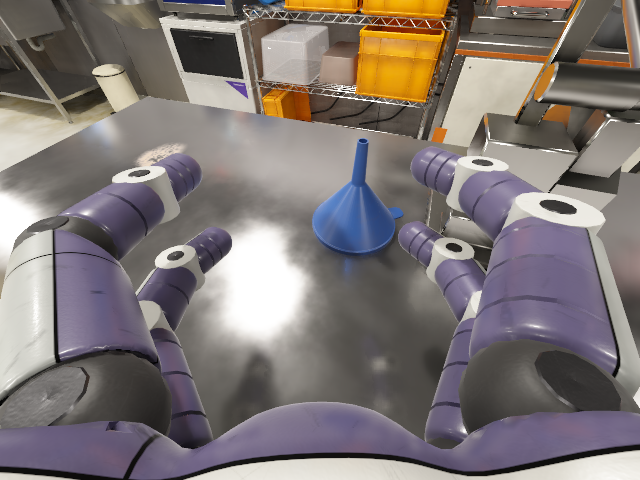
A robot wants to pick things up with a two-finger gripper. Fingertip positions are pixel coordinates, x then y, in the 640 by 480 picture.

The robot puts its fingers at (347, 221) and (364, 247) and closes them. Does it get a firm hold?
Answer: No

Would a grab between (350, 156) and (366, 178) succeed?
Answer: Yes

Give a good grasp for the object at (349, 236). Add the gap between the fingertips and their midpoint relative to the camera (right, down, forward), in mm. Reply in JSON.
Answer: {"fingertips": [[332, 178], [384, 158]], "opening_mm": 74, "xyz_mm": [45, -81, 299]}

